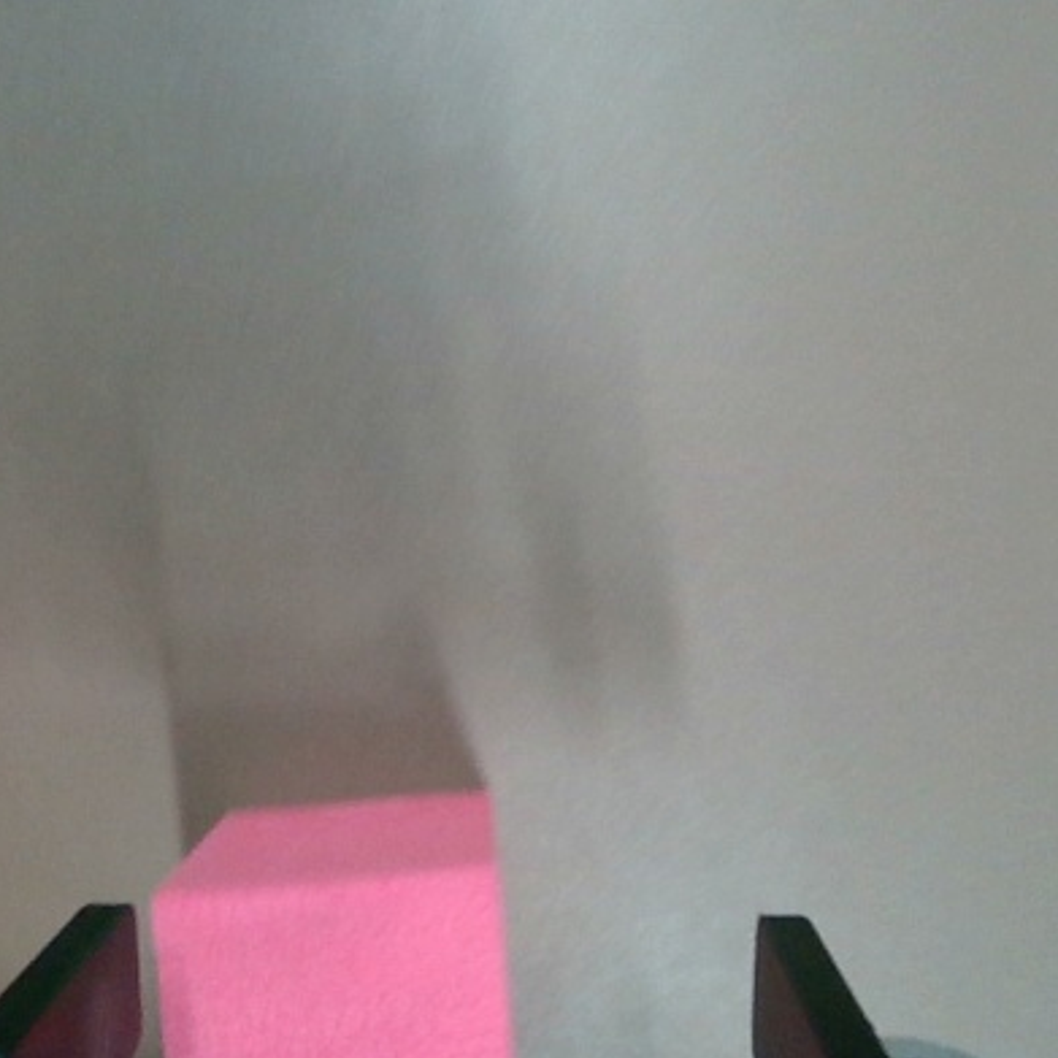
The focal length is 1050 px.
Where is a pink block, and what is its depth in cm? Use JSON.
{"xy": [328, 932], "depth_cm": 16.3}
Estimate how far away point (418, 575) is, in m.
0.238
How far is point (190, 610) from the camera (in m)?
0.237
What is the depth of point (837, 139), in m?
0.242
